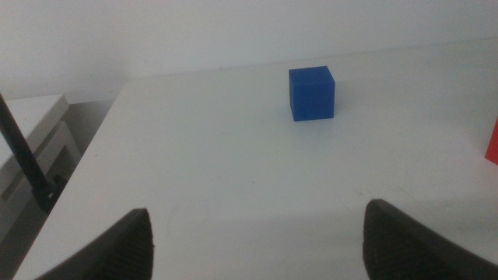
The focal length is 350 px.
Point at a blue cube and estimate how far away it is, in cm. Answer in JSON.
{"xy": [312, 82], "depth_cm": 41.7}
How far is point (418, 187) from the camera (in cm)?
32.6
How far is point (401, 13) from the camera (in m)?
0.58
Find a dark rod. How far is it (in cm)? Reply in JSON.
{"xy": [42, 189], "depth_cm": 49.1}
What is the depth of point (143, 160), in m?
0.42
